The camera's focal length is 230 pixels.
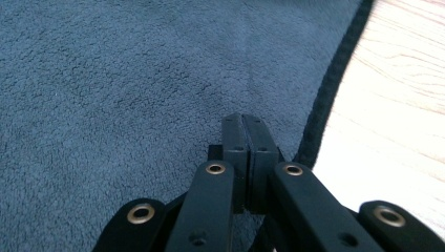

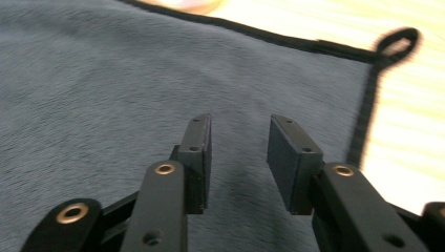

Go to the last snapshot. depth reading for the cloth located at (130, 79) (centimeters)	16.9
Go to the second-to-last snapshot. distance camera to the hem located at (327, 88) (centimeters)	13.4
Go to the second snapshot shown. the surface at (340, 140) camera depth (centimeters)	14.0
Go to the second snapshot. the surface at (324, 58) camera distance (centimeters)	17.7
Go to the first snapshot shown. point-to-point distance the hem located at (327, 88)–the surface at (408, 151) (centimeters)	5.2
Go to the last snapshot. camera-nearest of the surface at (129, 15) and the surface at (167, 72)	surface at (167, 72)
